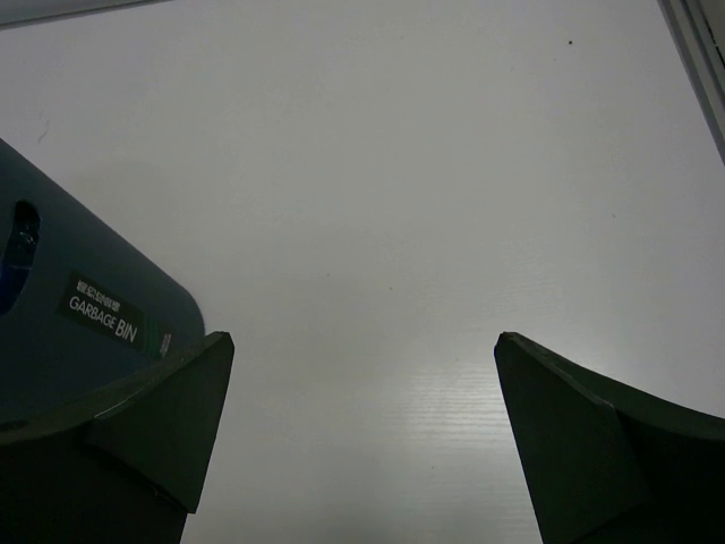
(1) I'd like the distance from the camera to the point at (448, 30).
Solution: 51.2 centimeters
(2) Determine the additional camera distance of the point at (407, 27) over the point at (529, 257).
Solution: 12.9 centimeters
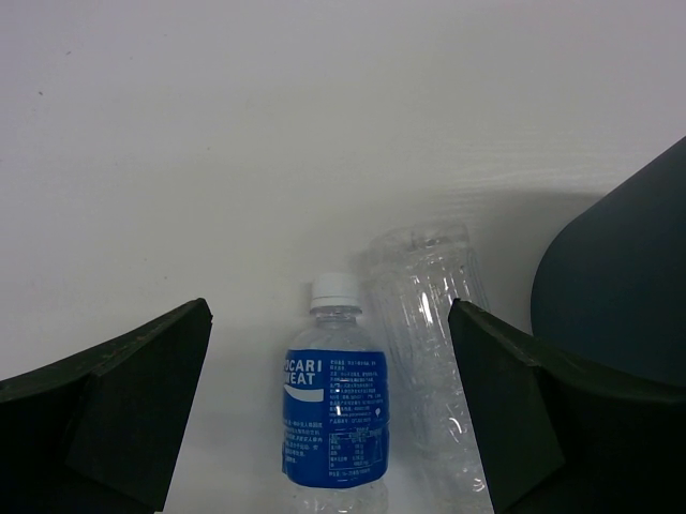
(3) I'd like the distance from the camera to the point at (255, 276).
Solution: 29.3 centimeters
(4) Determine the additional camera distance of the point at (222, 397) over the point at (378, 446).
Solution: 5.7 centimeters
